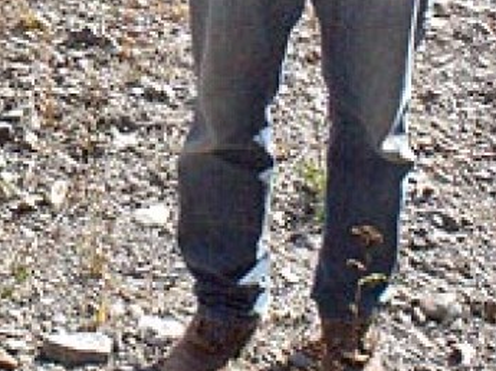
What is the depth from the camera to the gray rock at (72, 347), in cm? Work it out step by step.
Edges: (38, 349), (113, 350)
Actual size parallel to the image plane ≈ 15.9 cm
Size in pixels = √((113 − 38)² + (350 − 349)²) = 75 px
Focal length ≈ 1640 px
Distance from the camera = focal length × actual size / size in pixels = 1640 × 15.9 / 75 = 347.7 cm
